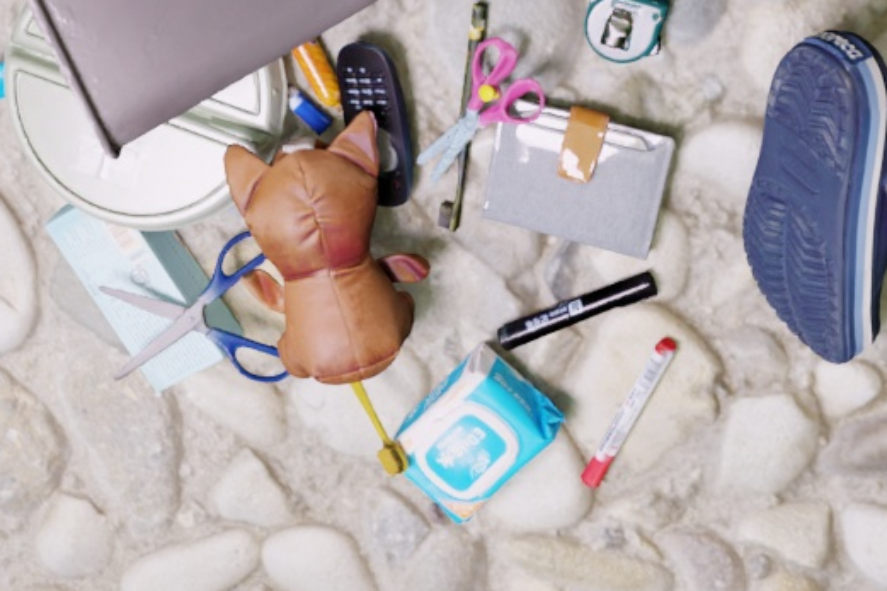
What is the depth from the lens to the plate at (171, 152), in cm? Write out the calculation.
Edge pixels: (4, 87), (287, 140)
Actual span across the view ≈ 22.2 cm
Span in pixels = √((287 − 4)² + (140 − 87)²) = 288 px
Focal length ≈ 1560 px
Depth = focal length × actual span / span in pixels = 1560 × 22.2 / 288 = 120.2 cm
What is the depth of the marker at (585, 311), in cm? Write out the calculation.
Edge pixels: (495, 341), (656, 281)
Actual span across the view ≈ 13.2 cm
Span in pixels = √((656 − 495)² + (341 − 281)²) = 172 px
Depth = focal length × actual span / span in pixels = 1560 × 13.2 / 172 = 119.7 cm
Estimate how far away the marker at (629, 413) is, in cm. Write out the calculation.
Edge pixels: (672, 338), (587, 486)
Actual span across the view ≈ 13.3 cm
Span in pixels = √((672 − 587)² + (486 − 338)²) = 171 px
Depth = focal length × actual span / span in pixels = 1560 × 13.3 / 171 = 121.3 cm
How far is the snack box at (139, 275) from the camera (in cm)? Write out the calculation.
Edge pixels: (65, 206), (184, 379)
Actual span across the view ≈ 17.3 cm
Span in pixels = √((184 − 65)² + (379 − 206)²) = 210 px
Depth = focal length × actual span / span in pixels = 1560 × 17.3 / 210 = 128.5 cm
